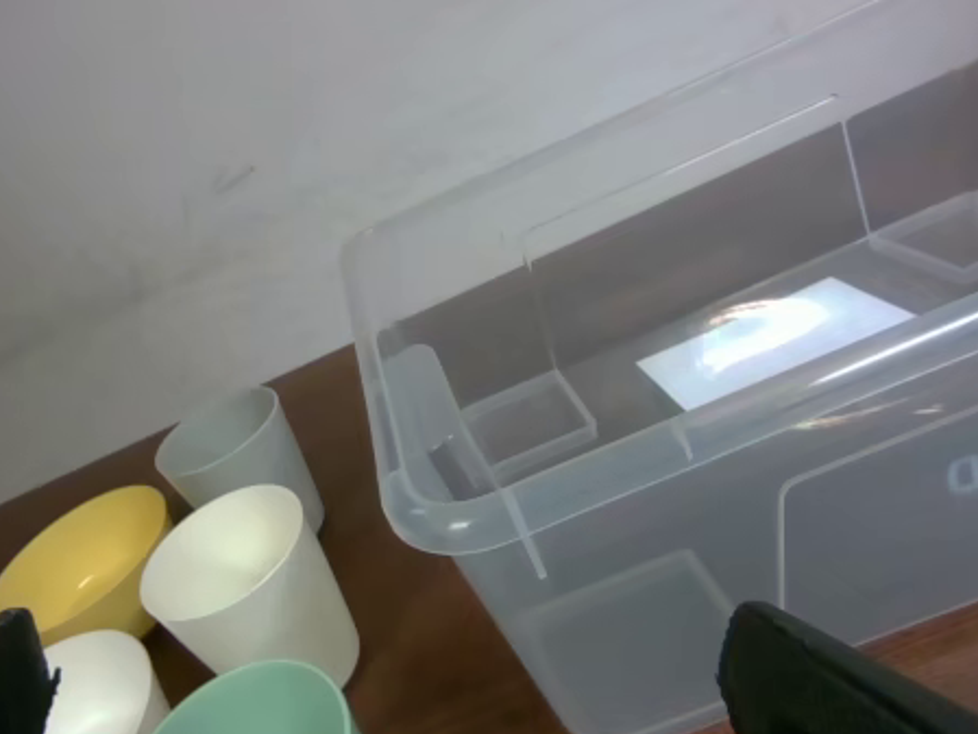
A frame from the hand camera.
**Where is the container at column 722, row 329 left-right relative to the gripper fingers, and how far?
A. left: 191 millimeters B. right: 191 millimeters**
B

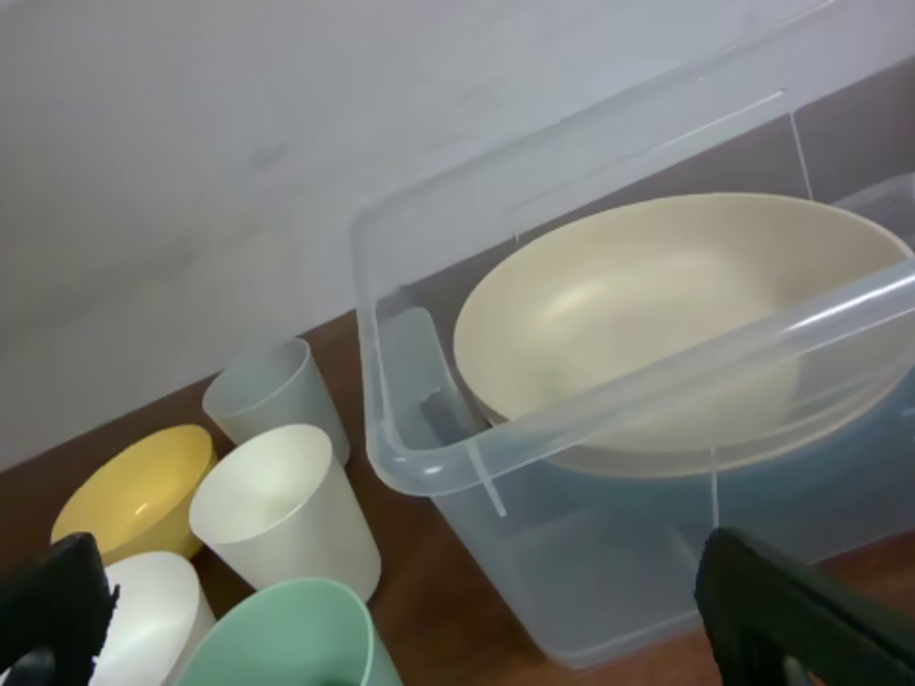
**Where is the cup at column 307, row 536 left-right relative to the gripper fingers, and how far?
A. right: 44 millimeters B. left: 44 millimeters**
B

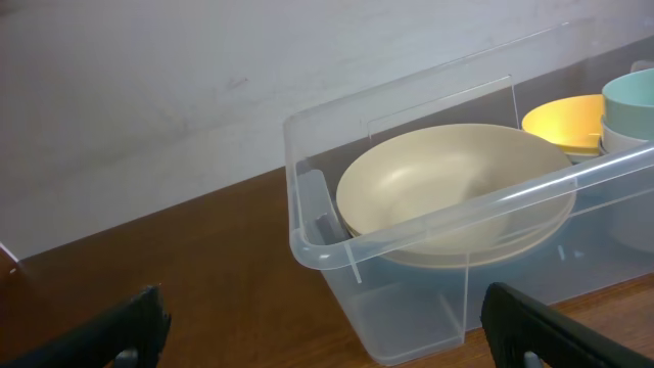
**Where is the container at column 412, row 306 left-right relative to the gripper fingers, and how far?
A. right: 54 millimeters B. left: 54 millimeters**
A

